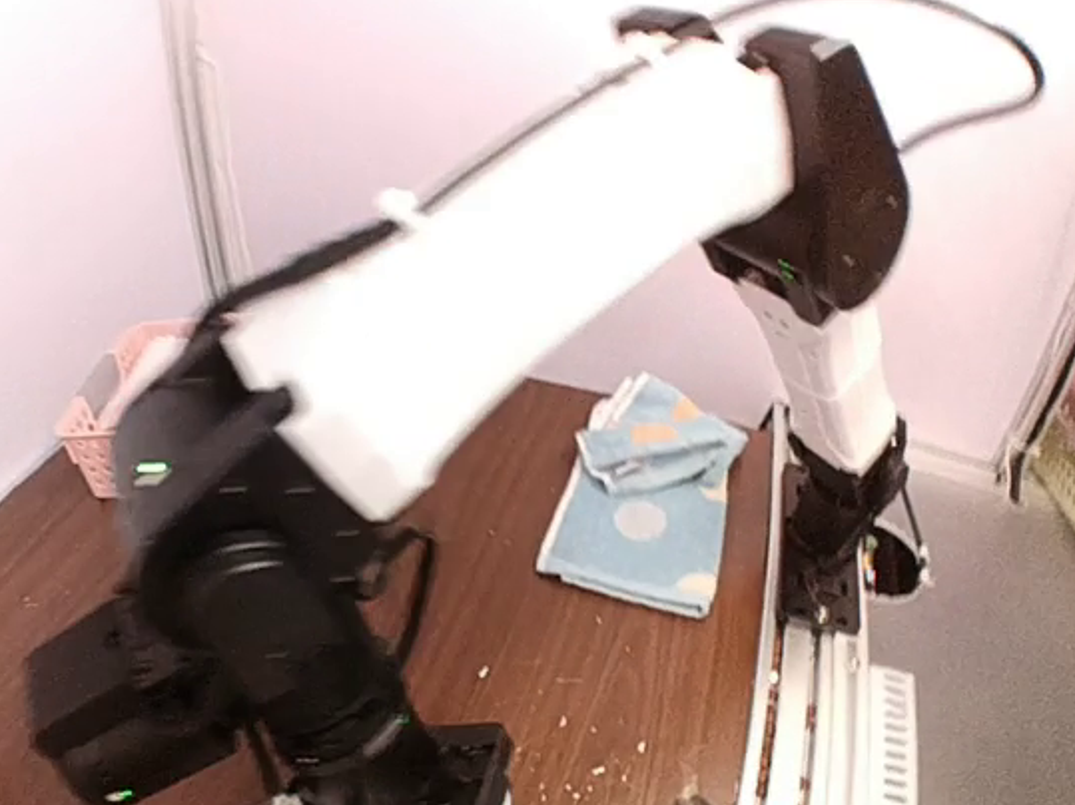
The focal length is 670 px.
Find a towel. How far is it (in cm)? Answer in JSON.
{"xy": [639, 525], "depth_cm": 54.4}
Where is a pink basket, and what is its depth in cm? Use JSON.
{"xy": [88, 437], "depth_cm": 52.5}
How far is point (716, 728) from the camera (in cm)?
40.5
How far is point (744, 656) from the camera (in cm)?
44.8
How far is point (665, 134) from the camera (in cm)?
17.3
